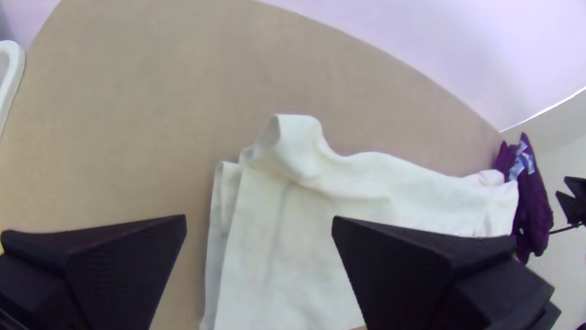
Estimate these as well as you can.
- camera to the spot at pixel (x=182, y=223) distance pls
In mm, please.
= 99
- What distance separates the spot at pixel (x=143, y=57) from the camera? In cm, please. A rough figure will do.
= 19
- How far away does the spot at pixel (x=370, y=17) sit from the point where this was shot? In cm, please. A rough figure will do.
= 43
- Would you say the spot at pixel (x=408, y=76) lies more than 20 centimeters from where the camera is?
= Yes
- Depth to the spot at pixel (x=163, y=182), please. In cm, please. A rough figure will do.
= 18
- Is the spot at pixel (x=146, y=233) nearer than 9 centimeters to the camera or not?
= Yes
